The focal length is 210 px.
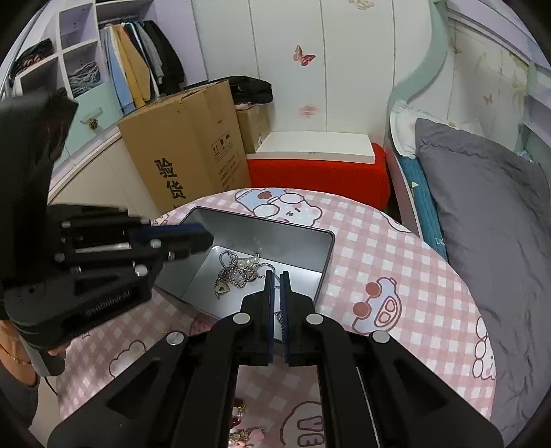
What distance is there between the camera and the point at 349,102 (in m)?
1.038

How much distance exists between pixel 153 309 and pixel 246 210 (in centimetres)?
17.8

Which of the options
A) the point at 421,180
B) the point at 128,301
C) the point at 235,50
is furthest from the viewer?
the point at 235,50

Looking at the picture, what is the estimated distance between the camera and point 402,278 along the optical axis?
19.0cm

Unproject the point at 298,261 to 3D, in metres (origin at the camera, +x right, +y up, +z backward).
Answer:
(0.023, -0.036, -0.208)

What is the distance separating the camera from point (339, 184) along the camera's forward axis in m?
1.054

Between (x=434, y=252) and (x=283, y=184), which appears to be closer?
(x=434, y=252)

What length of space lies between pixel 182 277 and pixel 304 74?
4.014 feet

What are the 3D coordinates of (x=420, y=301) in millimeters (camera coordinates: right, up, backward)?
(147, -78, -168)

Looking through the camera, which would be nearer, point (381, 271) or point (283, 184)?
point (381, 271)

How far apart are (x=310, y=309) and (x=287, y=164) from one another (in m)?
1.031

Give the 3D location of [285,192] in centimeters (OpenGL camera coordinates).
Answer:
(1.6, 4.6, -30.5)

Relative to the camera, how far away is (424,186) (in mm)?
683

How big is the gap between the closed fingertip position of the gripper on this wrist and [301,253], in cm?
7.1

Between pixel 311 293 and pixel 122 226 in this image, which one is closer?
pixel 122 226

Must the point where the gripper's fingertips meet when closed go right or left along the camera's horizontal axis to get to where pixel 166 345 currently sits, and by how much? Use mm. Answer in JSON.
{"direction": "left", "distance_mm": 40}

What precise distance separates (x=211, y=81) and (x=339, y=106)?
0.770 metres

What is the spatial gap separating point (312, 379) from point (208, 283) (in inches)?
5.65

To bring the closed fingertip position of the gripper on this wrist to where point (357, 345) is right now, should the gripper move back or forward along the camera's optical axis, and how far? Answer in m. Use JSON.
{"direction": "back", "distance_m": 0.063}

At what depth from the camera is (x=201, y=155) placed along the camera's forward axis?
71.0 centimetres

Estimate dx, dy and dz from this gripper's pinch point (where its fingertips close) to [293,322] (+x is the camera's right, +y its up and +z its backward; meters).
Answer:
(0.007, -0.002, 0.050)

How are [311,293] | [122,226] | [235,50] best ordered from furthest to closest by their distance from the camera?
[235,50] → [311,293] → [122,226]

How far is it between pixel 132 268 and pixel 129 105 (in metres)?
1.109

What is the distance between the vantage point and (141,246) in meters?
0.113

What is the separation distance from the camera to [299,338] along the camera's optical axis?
0.235 feet

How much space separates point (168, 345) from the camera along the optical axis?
0.061m

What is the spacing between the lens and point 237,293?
0.668ft
